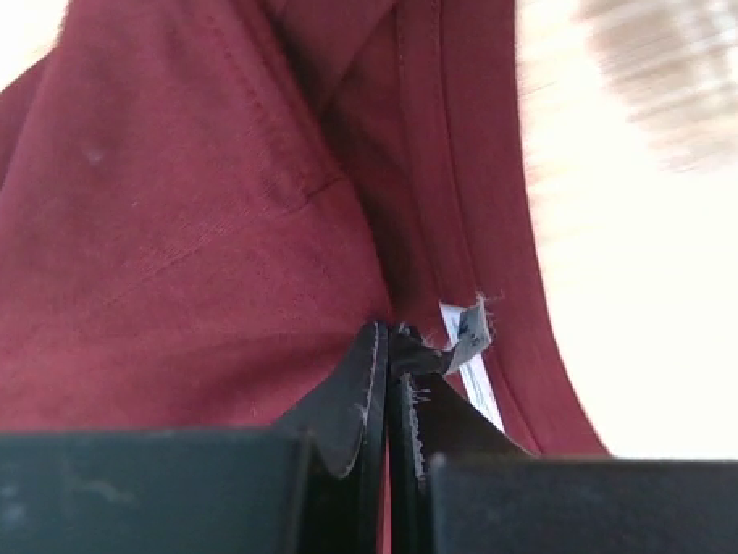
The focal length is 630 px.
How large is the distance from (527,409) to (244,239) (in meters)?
0.081

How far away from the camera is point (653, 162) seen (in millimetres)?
135

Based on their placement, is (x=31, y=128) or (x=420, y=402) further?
(x=31, y=128)

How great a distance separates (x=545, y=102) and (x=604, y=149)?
17 mm

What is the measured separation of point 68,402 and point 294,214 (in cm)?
8.9

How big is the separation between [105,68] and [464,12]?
0.081m

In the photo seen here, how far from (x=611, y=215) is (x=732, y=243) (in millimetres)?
27

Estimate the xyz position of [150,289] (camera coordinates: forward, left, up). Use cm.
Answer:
(15.9, 5.4, -0.3)

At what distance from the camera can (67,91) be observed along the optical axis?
0.148m

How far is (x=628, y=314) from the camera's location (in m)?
0.150

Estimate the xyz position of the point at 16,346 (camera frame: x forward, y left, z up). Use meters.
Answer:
(0.175, 0.095, -0.019)

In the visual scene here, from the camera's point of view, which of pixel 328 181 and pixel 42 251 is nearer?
pixel 328 181

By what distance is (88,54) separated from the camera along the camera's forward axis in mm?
144

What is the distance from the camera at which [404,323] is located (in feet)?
0.487

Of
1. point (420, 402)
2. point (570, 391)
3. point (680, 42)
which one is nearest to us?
point (420, 402)

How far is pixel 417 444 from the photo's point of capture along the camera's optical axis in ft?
0.268

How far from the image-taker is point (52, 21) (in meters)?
0.161

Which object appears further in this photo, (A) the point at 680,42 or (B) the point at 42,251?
(B) the point at 42,251

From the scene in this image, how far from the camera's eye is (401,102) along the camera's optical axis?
0.450 ft

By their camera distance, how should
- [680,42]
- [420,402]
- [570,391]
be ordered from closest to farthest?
[420,402] → [680,42] → [570,391]

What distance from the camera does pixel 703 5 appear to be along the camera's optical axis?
12.1 cm

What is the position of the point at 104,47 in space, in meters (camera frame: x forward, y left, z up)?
(0.142, 0.059, 0.051)

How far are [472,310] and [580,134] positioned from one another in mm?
47
